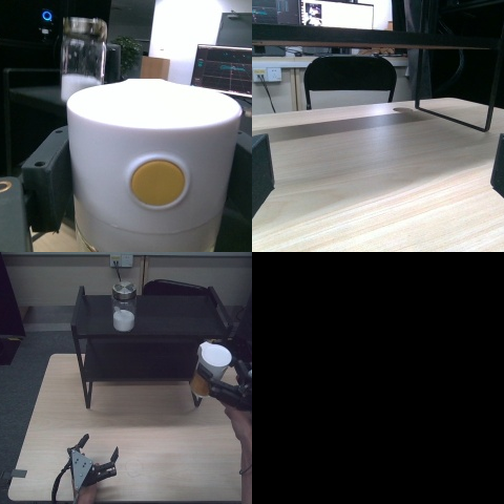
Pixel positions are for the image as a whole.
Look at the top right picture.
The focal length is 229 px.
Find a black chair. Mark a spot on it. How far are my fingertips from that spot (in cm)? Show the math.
Where the fingertips would meet: at (378, 141), depth ≈ 11.4 cm
Black chair: at (350, 79), depth ≈ 104.1 cm
Ahead = object depth − fingertip depth = 104.1 − 11.4 = 92.7 cm
Right of the fingertips ≈ -4.9 cm
Down from the fingertips ≈ -22.2 cm
Total distance = √(ahead² + right² + down²) = √(92.7² + (-4.9)² + (-22.2)²) = 95.4 cm
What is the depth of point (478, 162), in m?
0.298
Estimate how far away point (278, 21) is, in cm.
171.1
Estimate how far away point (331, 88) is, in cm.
105.3
